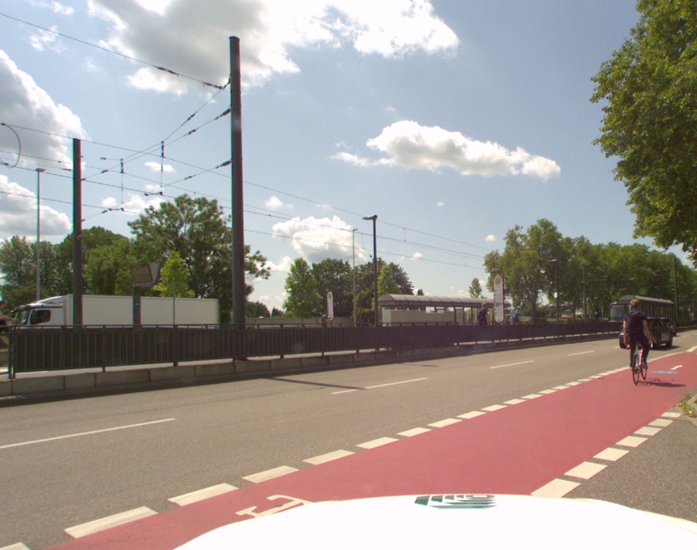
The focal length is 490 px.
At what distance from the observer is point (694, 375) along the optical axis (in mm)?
10313

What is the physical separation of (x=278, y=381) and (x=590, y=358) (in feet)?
35.8

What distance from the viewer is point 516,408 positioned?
24.4 feet

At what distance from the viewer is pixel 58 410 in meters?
9.04

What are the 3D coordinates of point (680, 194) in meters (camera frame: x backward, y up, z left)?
(-24.17, 4.49, -18.24)

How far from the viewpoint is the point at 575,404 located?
7529 millimetres

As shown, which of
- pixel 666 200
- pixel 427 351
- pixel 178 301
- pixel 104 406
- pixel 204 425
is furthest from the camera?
pixel 178 301

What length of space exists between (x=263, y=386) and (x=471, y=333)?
1172 cm

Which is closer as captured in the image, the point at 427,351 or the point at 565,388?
the point at 565,388

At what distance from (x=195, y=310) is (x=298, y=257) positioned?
17.7 meters

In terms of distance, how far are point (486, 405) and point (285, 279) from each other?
46266 mm

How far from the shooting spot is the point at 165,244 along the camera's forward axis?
58435 mm

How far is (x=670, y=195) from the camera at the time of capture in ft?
76.3

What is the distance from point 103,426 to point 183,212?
52.7 metres

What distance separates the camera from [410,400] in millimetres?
8586

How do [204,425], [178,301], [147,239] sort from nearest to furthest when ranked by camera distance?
[204,425], [178,301], [147,239]

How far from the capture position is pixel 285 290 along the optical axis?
52844mm

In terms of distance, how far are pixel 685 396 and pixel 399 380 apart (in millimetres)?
6158

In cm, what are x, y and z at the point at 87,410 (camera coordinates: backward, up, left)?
(-899, -224, 415)

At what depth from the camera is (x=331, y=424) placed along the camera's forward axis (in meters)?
6.93

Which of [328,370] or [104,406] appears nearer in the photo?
[104,406]

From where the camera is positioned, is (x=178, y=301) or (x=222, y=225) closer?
(x=178, y=301)

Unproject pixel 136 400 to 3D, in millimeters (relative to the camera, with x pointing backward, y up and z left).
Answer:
(-9876, -2317, 3758)
